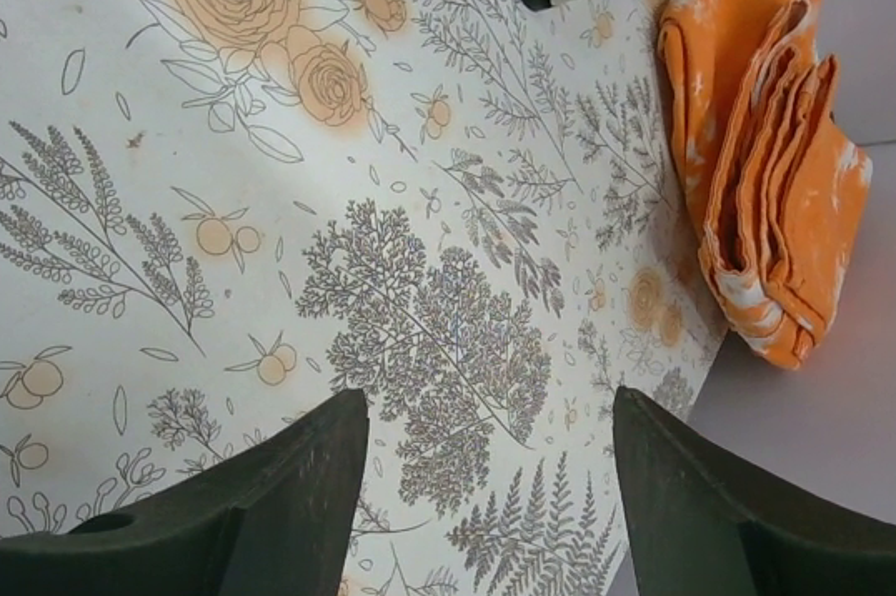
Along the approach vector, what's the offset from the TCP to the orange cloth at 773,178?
The gripper's remaining advance to be level with the orange cloth at 773,178 is 9.1 inches.
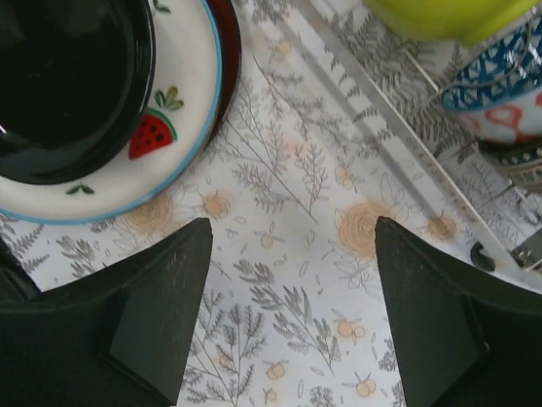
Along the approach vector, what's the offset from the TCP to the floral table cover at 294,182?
The gripper's remaining advance to be level with the floral table cover at 294,182 is 4.1 inches.
